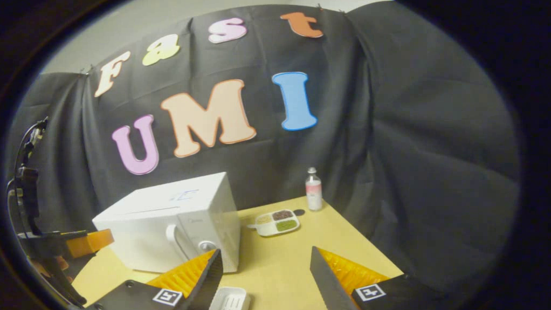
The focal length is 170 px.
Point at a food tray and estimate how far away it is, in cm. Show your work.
Location: (278, 222)
Edge pixels: (254, 228), (297, 217)
Size in pixels = sqrt((297 - 254)^2 + (228 - 217)^2) = 44 px
Physical size: about 16.3 cm
Depth = focal length * physical size / size in pixels = 170 * 16.3 / 44 = 63.0 cm
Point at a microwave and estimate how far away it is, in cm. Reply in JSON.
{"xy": [173, 220], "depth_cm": 32.6}
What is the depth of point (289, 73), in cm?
59.1
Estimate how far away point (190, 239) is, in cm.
34.0
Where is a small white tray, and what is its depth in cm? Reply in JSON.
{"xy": [228, 309], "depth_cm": 27.5}
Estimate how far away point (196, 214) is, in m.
0.33
